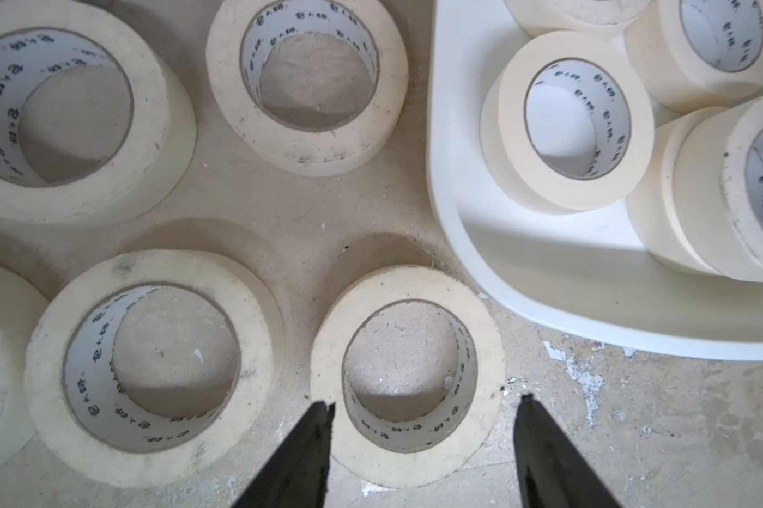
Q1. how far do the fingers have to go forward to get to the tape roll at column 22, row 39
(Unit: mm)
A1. 151 millimeters

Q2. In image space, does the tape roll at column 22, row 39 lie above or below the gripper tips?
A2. above

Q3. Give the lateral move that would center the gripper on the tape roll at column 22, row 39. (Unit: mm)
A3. 217 millimeters to the left

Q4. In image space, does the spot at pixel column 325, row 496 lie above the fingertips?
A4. no

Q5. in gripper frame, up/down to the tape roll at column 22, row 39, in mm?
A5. 79 millimeters up

